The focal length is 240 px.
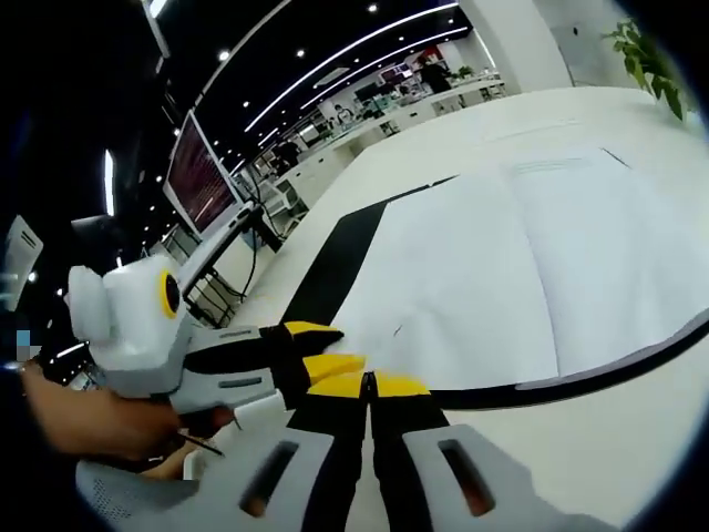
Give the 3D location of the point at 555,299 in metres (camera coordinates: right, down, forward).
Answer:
(0.123, 0.018, 0.112)

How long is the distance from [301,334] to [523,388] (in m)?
0.161

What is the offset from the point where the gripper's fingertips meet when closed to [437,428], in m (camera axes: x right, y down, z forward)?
(0.020, -0.010, -0.064)

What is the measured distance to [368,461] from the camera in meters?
0.115

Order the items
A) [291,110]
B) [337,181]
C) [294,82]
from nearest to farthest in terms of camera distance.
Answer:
[337,181] → [294,82] → [291,110]

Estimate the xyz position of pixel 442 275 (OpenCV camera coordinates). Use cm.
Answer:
(6.7, 0.3, 19.3)

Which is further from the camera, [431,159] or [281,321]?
[431,159]

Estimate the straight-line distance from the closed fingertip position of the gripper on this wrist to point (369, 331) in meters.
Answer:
0.071

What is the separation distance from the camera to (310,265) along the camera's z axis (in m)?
0.368

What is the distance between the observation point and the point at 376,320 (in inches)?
7.91

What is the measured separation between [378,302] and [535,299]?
137 millimetres

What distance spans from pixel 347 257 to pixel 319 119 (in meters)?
6.261

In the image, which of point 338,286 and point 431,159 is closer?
point 338,286

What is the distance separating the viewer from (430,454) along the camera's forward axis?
0.049m

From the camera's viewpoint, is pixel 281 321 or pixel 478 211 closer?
pixel 478 211

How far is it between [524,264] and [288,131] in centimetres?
642.2

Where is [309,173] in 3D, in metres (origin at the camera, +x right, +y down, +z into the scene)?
(-0.641, -1.163, 2.545)

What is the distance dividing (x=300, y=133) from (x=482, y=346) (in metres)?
6.397

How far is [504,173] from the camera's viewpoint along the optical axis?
24.2 cm

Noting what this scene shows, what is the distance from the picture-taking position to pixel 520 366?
10.2 cm

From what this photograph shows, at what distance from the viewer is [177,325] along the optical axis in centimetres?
10.6

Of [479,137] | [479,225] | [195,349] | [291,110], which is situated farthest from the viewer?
[291,110]

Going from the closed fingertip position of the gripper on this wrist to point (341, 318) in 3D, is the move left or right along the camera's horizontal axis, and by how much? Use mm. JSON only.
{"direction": "left", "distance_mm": 26}

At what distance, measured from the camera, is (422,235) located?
0.831 ft

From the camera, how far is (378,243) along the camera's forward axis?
29.8 centimetres

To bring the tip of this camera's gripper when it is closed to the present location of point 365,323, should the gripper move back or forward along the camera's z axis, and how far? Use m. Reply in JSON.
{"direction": "forward", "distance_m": 0.081}

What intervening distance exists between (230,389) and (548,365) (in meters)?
0.178
